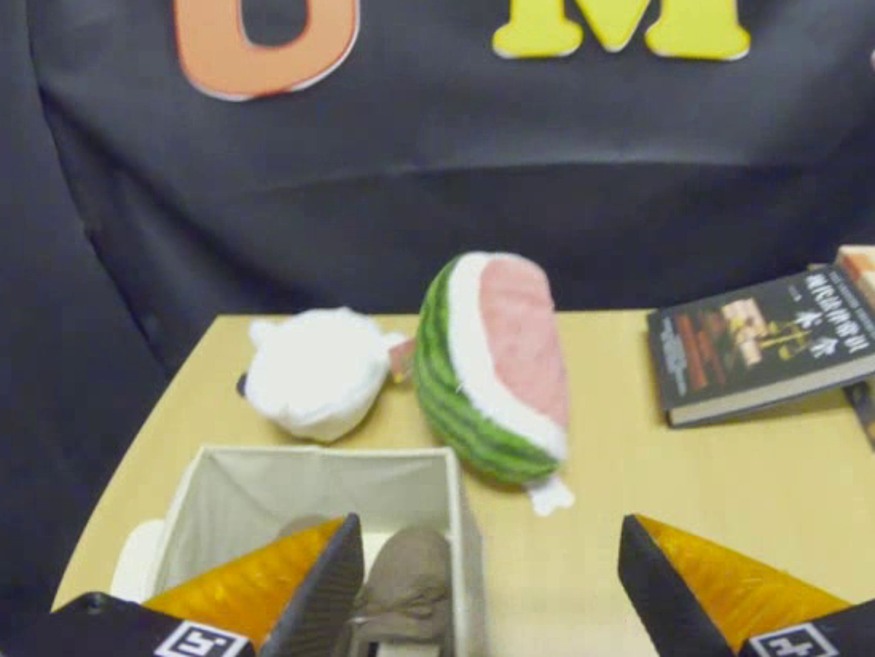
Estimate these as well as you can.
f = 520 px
In photo terms, if a rope tied to the storage box at <251, 490> is pulled leftwards, does the storage box at <251, 490> move toward the centre or away from the centre?
Answer: away from the centre
Which direction, right or left as seen by the camera, moves the dark book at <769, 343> horizontally farther from the watermelon plush at <485, 362>?
Answer: right
Sorting the watermelon plush at <485, 362> and the dark book by pixel x in descending order, which comes first, the watermelon plush at <485, 362> or the dark book?
Answer: the dark book
If this photo were printed on thin paper and viewed from the printed side, on which side would the storage box at <251, 490> be: left or right?
Answer: left
